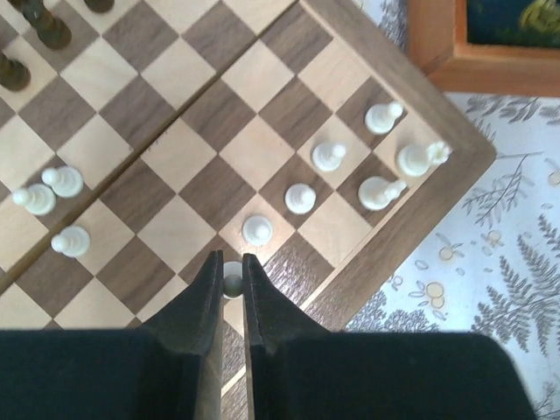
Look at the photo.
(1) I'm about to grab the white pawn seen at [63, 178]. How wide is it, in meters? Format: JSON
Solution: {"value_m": 0.02}
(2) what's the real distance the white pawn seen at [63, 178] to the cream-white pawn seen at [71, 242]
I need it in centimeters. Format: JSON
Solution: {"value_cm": 3}
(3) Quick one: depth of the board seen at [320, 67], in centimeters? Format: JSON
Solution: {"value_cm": 21}
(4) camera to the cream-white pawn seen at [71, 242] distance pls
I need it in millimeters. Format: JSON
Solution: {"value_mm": 191}
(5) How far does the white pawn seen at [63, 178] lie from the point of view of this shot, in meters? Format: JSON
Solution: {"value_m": 0.19}
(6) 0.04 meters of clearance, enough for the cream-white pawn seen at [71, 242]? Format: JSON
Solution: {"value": true}
